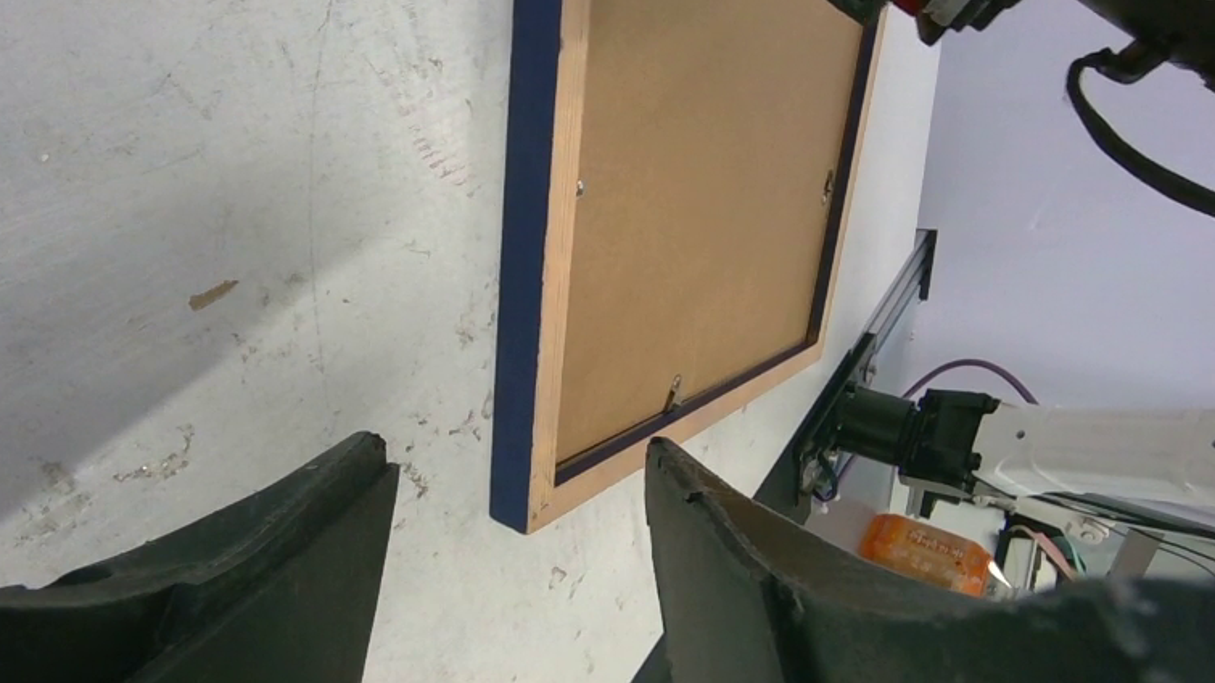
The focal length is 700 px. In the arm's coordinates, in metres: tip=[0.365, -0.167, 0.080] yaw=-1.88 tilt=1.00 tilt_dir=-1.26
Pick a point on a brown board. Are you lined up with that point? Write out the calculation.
Brown board: pixel (671, 240)
Going straight down, the gripper lands at: (317, 371)
Error right in the image ≈ 0.183 m
Error up in the image ≈ 0.010 m
Image right, in the arm's axes = (cos(yaw), sin(yaw)) = (cos(-1.88), sin(-1.88)) = (-0.304, -0.953)
Image up, in the arm's axes = (-sin(yaw), cos(yaw)) = (0.953, -0.304)
Move = error right × image right + error up × image up = 0.183 × (-0.304, -0.953) + 0.010 × (0.953, -0.304) = (-0.046, -0.177) m
Target = tip + move = (0.365, -0.167) + (-0.046, -0.177) = (0.319, -0.344) m
Distance to move = √((-0.046)² + (-0.177)²) = 0.183 m
Lined up (within 0.02 m)? 0.183 ≥ 0.02, so no
